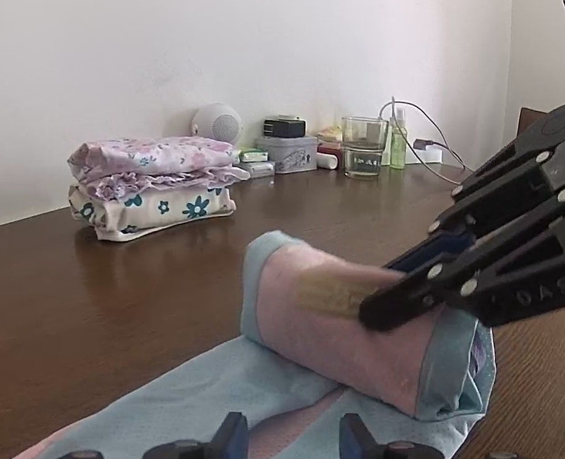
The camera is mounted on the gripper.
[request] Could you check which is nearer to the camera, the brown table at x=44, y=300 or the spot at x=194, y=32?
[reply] The brown table at x=44, y=300, by the look of it.
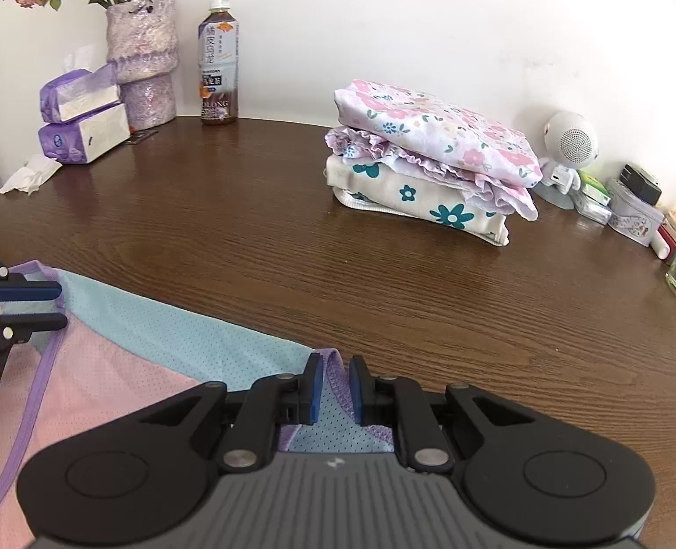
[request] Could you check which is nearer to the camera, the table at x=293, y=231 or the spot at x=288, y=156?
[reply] The table at x=293, y=231, by the look of it.
